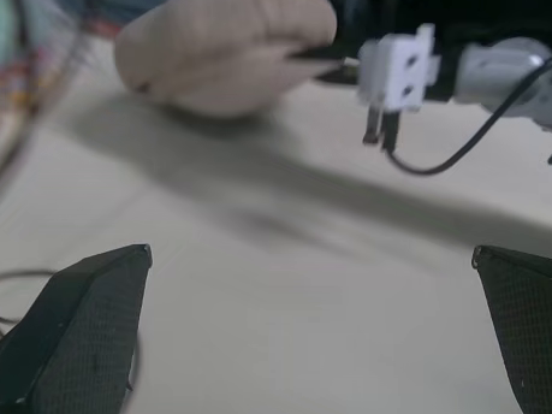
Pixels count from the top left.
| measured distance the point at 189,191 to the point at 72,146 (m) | 0.144 |
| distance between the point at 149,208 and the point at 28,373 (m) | 0.370 |
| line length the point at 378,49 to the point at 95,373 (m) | 0.324 |
